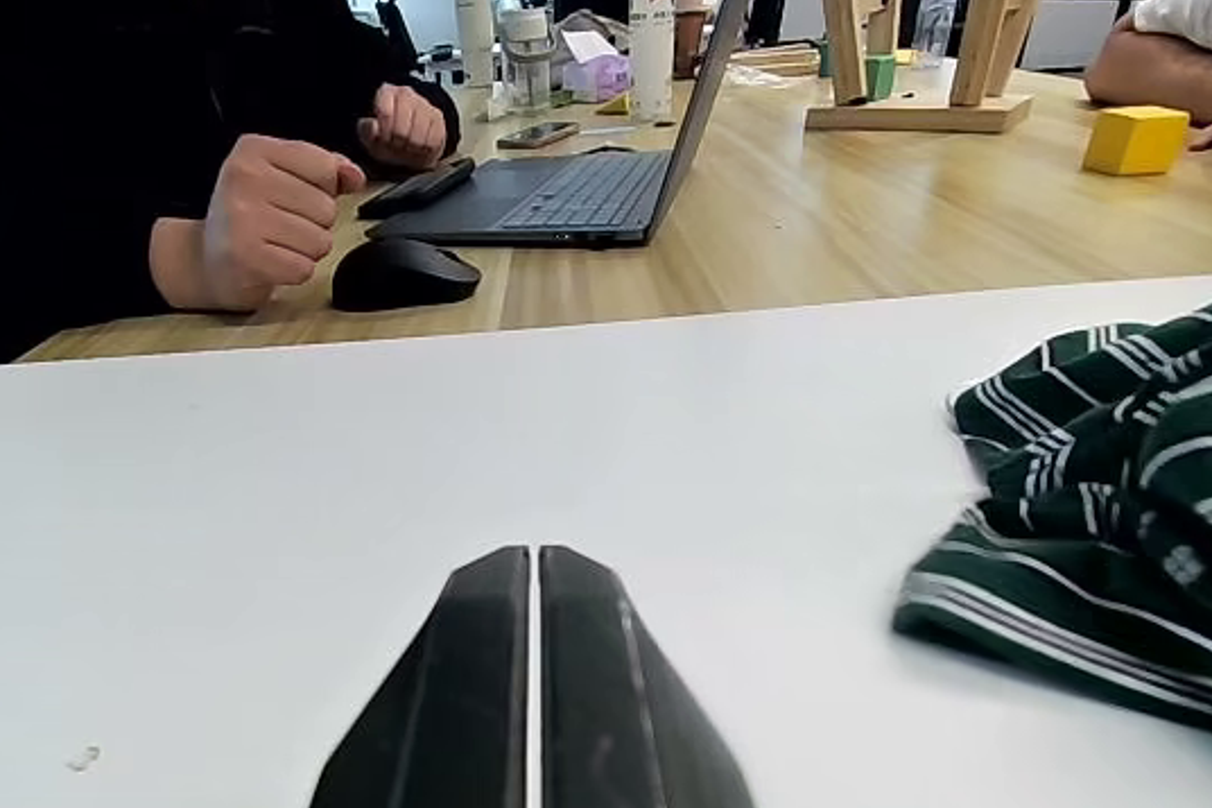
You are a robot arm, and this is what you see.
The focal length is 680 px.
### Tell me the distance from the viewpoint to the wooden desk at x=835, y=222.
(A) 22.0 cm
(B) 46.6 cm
B

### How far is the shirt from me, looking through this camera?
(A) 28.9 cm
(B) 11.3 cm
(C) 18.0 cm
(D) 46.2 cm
C

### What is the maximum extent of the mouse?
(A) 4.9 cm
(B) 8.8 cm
B

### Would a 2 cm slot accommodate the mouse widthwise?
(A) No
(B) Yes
A

